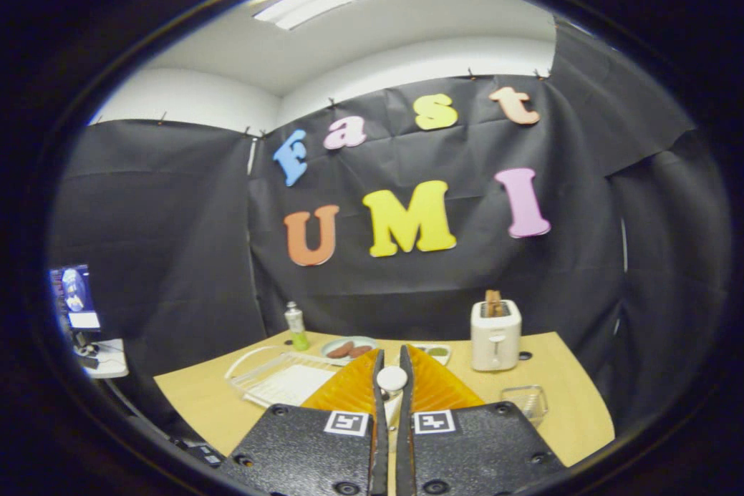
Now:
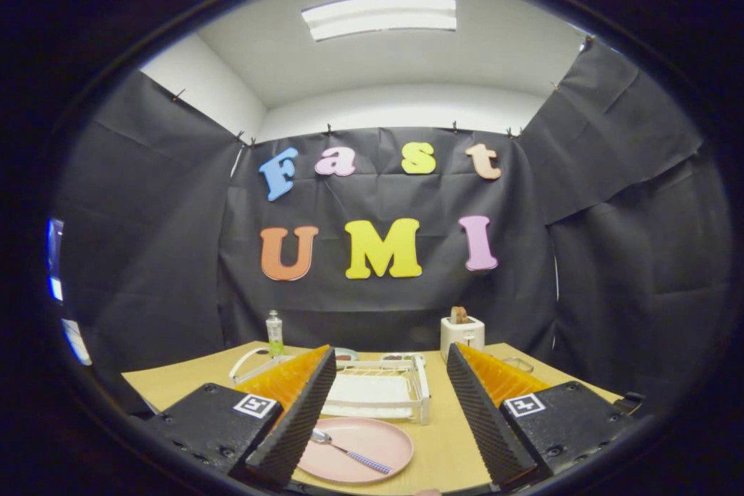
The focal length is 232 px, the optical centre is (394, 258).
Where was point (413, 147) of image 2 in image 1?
[426, 100]
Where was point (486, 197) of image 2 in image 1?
[526, 146]
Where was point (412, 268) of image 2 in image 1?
[444, 238]
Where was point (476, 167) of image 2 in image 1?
[507, 112]
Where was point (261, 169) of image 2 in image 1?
[275, 157]
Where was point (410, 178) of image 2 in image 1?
[430, 135]
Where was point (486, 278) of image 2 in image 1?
[537, 246]
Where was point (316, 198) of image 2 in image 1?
[332, 175]
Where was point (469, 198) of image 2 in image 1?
[505, 149]
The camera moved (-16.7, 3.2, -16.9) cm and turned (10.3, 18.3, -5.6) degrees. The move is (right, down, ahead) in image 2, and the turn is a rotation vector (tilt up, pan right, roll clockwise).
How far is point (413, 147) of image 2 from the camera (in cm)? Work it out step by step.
In image 1: (426, 100)
Lens distortion: too large to triangulate
Depth ≈ 114.8 cm
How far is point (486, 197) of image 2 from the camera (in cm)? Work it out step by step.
In image 1: (526, 146)
Lens distortion: too large to triangulate
Depth ≈ 110.2 cm
